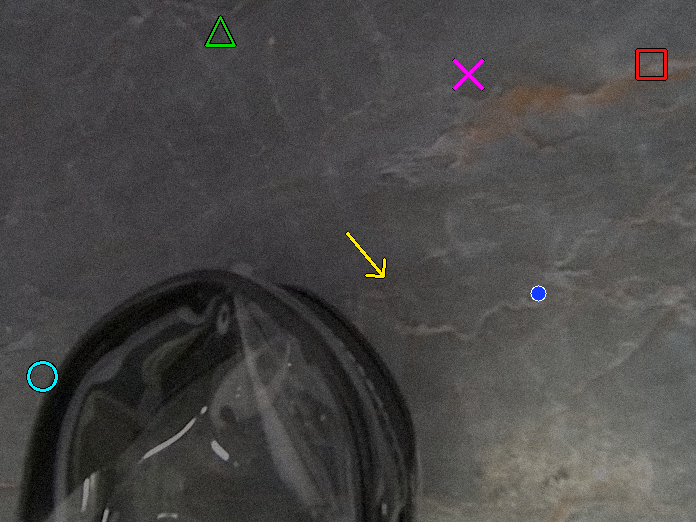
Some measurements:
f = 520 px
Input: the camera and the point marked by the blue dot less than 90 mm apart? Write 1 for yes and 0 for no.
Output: 0
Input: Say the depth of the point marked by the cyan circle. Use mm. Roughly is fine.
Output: 121 mm
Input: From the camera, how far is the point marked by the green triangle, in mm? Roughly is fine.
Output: 112 mm
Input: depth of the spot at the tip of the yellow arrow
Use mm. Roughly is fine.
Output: 116 mm
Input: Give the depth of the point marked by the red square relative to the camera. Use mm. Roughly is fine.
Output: 110 mm
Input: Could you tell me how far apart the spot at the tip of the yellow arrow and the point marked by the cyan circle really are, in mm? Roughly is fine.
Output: 82 mm
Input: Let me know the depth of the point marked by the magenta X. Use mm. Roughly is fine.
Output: 111 mm
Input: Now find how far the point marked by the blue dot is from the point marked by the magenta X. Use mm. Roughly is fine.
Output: 48 mm
